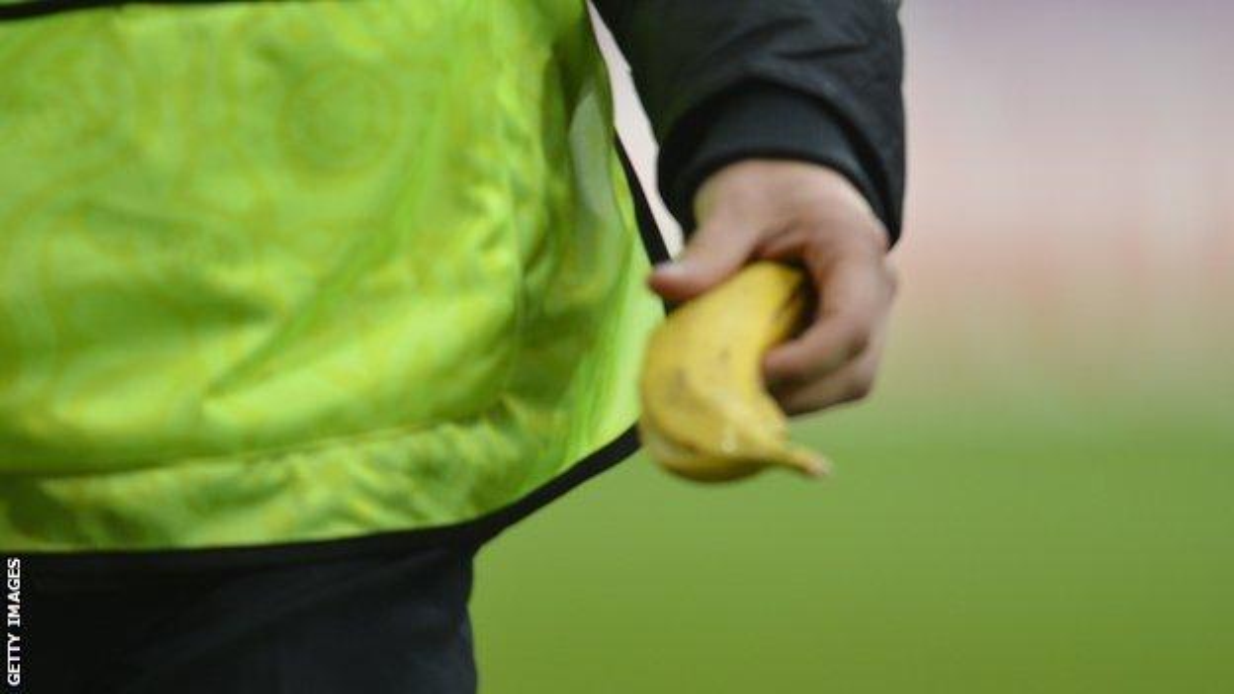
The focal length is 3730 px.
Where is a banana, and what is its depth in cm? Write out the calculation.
Position in the image: (724, 380)
Edge pixels: (699, 479), (754, 263)
Apparent size = √((754 − 699)² + (479 − 263)²) = 223 px
Real size ≈ 10.5 cm
Distance = focal length × real size ÷ apparent size = 3730 × 10.5 ÷ 223 = 175.6 cm
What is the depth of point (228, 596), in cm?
191.8
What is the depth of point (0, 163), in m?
1.92
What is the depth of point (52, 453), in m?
1.90
